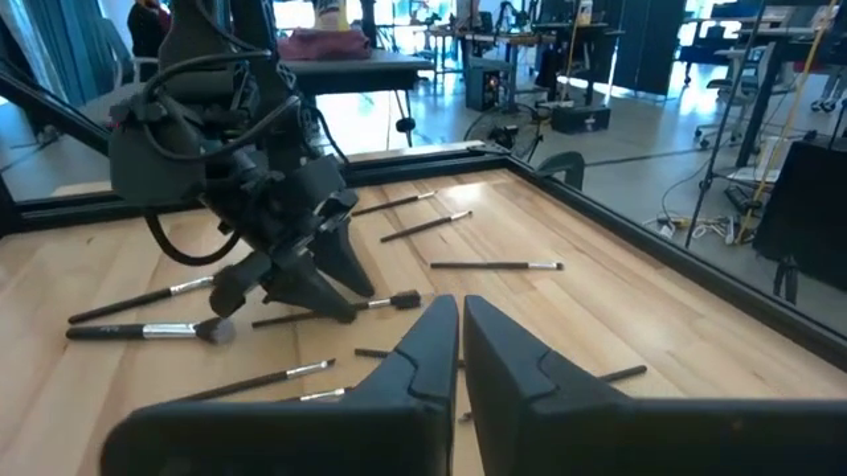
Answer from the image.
- how far sideways is the brush seen at <213, 331> from the tool tip
(in inches)
- Best guess: 7.2 inches to the left.
- wrist cam says up or down from the gripper's centerline for the brush seen at <213, 331>?
- Head down to aim at the brush seen at <213, 331>.
- how much further forward from the gripper tips to the brush seen at <213, 331>
(in inches)
- Looks like 8.3 inches.
